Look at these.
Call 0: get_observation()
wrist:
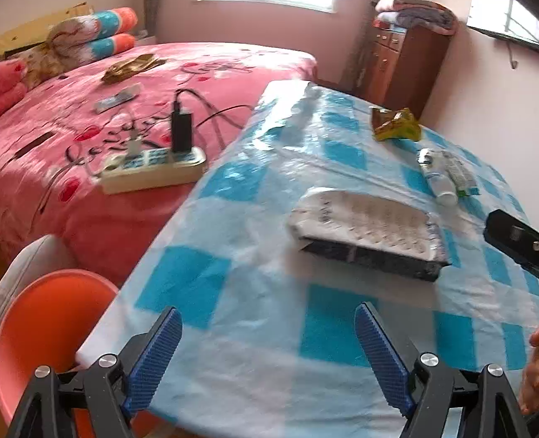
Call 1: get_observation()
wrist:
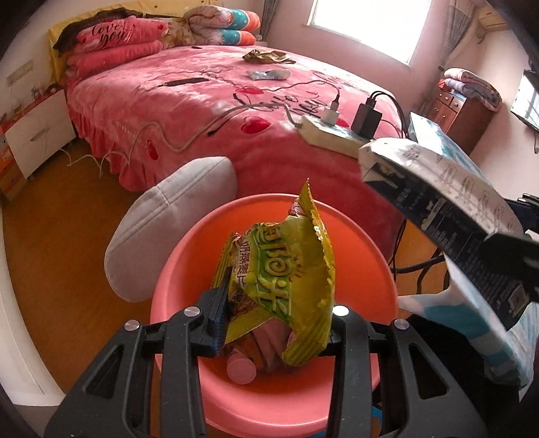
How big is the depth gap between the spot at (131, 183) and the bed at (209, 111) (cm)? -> Approx. 20.0 cm
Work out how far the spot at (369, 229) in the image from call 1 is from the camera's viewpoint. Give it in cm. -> Approx. 29.7 cm
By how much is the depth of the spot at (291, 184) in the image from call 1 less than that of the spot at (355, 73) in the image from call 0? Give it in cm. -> 188.9 cm
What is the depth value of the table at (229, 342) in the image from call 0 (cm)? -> Approx. 13.8 cm
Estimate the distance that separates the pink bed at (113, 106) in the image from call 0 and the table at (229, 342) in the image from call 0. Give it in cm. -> Approx. 78.5 cm
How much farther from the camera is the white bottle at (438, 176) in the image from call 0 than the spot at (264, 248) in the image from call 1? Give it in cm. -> 19.2 cm
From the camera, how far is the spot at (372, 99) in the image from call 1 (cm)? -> Approx. 32.0 cm
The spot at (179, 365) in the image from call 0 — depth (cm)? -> Approx. 12.2 cm
